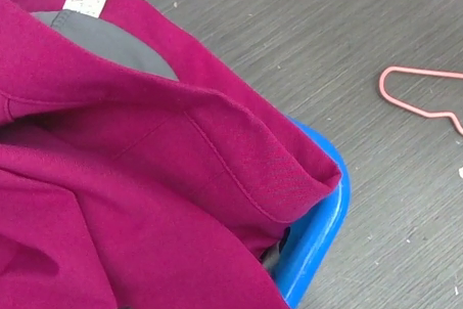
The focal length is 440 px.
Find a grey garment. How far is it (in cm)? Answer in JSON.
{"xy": [87, 31], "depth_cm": 24.0}
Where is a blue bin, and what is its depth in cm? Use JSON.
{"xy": [315, 228], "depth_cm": 26.7}
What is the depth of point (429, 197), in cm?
39.2
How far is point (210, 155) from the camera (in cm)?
23.4
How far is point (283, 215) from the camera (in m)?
0.25
